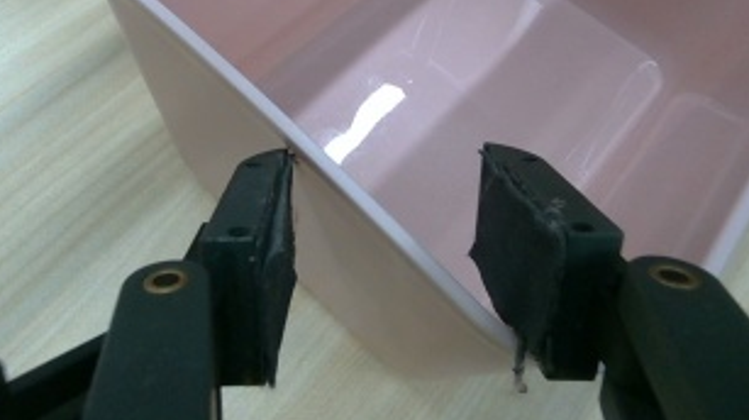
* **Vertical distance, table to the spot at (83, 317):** 0 inches
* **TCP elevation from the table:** 4 inches
